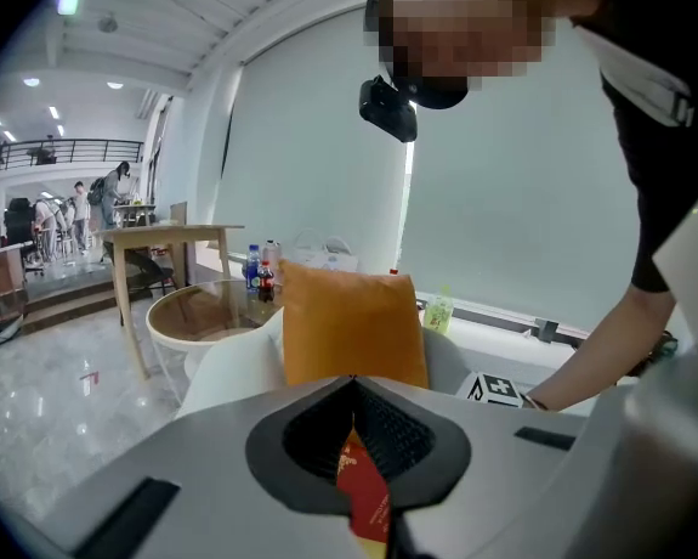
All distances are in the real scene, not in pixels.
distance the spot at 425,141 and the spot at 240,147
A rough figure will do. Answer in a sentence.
The spot at 425,141 and the spot at 240,147 are 145 cm apart.

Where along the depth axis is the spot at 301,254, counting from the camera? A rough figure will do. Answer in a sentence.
Looking through the camera, the spot at 301,254 is about 98 cm away.

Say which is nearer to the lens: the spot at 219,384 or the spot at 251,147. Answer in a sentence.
Of the spot at 219,384 and the spot at 251,147, the shallower in depth is the spot at 219,384.

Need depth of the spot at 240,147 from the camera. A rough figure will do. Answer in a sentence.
From the viewpoint of this photo, the spot at 240,147 is 124 cm away.

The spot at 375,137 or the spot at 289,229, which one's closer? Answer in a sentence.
Between the spot at 375,137 and the spot at 289,229, the nearer to the camera turns out to be the spot at 375,137.

